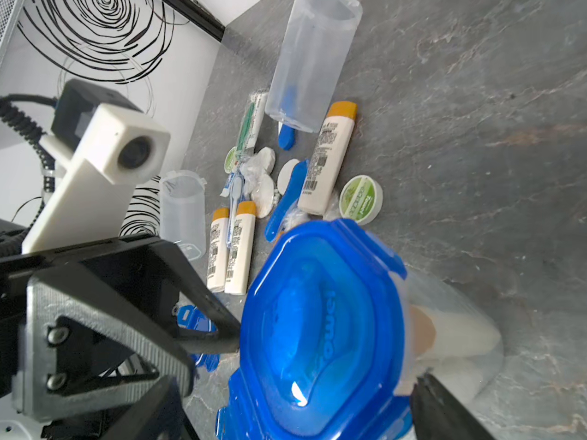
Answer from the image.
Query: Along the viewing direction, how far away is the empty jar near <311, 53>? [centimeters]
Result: 35.3 cm.
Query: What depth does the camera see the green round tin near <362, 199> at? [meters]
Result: 0.297 m.
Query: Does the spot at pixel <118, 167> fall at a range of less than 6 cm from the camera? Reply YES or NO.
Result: NO.
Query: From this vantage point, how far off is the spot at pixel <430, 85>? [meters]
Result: 0.284 m.
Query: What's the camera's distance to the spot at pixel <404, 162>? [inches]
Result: 11.2 in.
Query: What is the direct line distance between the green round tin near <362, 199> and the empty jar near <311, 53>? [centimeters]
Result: 17.5 cm.
